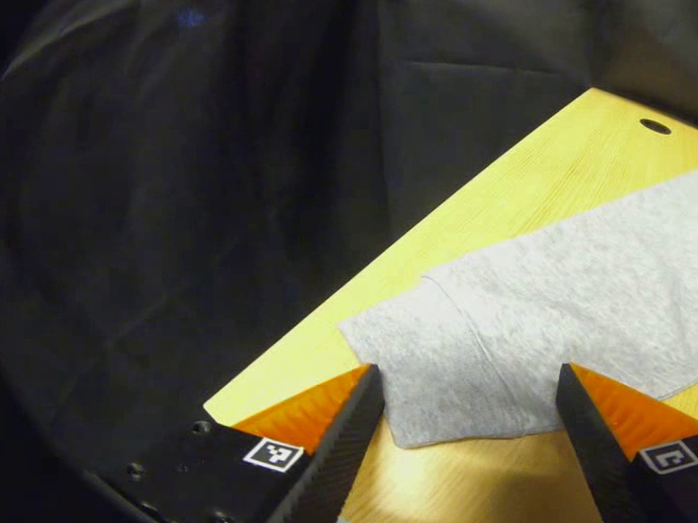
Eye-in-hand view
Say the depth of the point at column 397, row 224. 0.854 meters
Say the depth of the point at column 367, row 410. 0.130 meters
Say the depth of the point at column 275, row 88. 0.423 meters
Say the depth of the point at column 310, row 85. 0.462 meters
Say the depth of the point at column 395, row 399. 0.149 meters
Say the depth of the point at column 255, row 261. 0.561 meters
